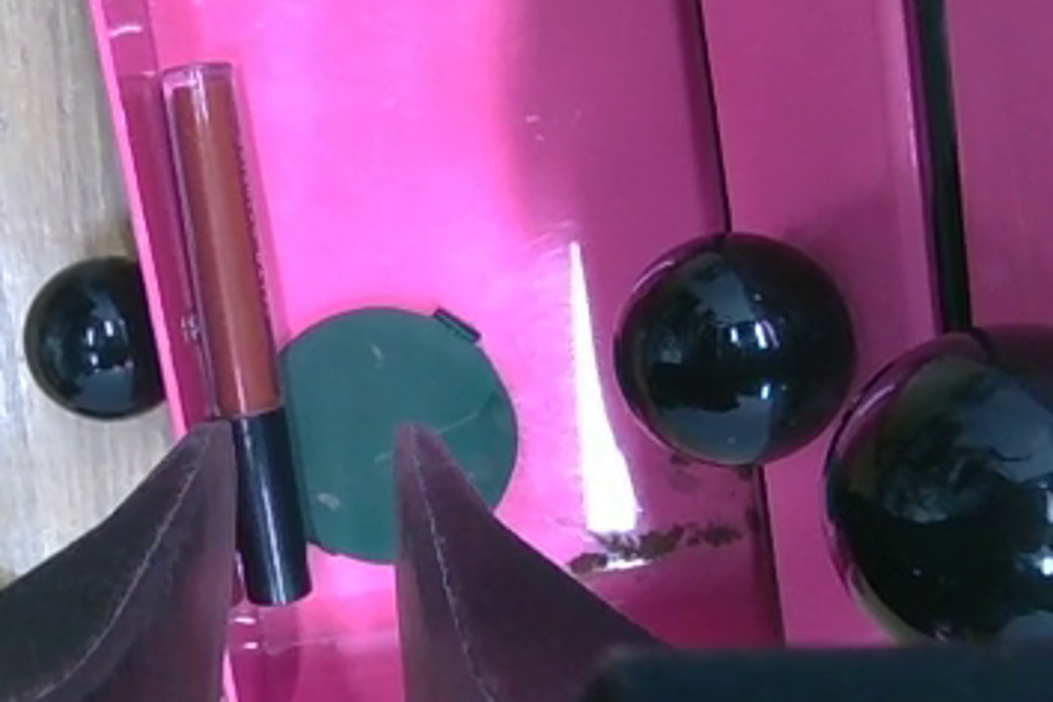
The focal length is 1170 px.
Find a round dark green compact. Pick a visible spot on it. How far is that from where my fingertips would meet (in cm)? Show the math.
Where the fingertips would meet: pixel (311, 452), depth: about 14.9 cm
Round dark green compact: pixel (373, 373), depth: about 22.9 cm
Ahead = object depth - fingertip depth = 22.9 - 14.9 = 8.0 cm
Right of the fingertips: about 0.9 cm
Down from the fingertips: about -0.5 cm
Distance = sqrt(ahead^2 + right^2 + down^2) = sqrt(8.0^2 + 0.9^2 + (-0.5)^2) = 8.1 cm
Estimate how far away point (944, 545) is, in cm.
9.2
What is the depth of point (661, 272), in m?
0.15
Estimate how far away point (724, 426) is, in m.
0.15
